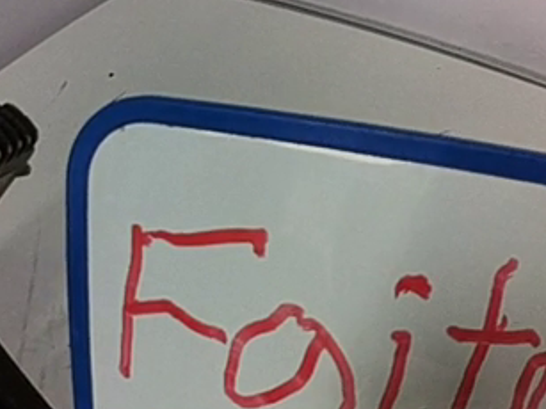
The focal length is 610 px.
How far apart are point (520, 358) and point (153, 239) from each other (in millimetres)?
86

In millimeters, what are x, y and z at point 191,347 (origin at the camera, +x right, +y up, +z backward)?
(-20, -34, -144)

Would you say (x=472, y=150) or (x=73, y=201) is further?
(x=73, y=201)

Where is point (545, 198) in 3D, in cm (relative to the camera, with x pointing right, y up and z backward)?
(5.2, 0.1, -11.0)

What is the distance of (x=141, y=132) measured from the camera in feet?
0.442

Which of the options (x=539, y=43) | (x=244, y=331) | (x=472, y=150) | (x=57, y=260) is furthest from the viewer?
(x=539, y=43)

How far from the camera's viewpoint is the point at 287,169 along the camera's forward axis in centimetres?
12.6

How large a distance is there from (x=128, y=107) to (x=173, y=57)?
41.7 cm

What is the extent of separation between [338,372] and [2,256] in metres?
0.317

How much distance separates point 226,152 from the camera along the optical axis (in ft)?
0.424

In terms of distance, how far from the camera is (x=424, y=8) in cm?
53.4

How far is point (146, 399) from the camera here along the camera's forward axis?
0.152 m

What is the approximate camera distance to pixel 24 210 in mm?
411

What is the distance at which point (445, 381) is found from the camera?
0.126 meters

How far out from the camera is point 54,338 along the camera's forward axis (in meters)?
0.334

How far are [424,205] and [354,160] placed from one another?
0.054 feet

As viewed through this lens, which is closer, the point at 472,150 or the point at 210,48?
the point at 472,150

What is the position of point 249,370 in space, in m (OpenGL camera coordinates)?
(-0.005, -0.039, -0.140)

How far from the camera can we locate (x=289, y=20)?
563 mm

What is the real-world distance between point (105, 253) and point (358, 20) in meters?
0.500

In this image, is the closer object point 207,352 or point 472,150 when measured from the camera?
point 472,150

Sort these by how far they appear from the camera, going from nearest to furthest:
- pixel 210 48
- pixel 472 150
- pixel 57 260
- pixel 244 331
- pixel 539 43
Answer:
pixel 472 150
pixel 244 331
pixel 57 260
pixel 539 43
pixel 210 48

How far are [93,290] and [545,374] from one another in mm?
108
